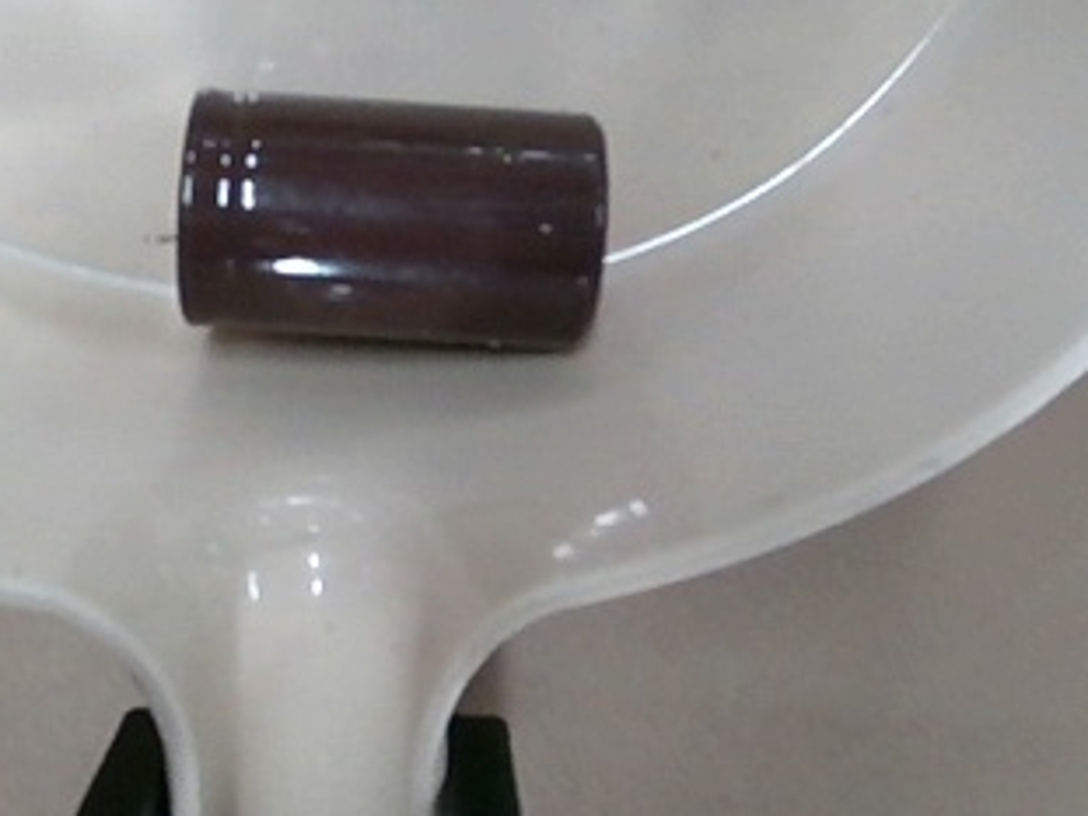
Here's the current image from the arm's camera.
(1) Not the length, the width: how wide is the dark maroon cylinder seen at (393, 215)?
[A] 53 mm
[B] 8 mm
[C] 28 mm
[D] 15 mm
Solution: C
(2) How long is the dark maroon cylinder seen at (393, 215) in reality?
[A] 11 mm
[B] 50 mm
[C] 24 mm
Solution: B
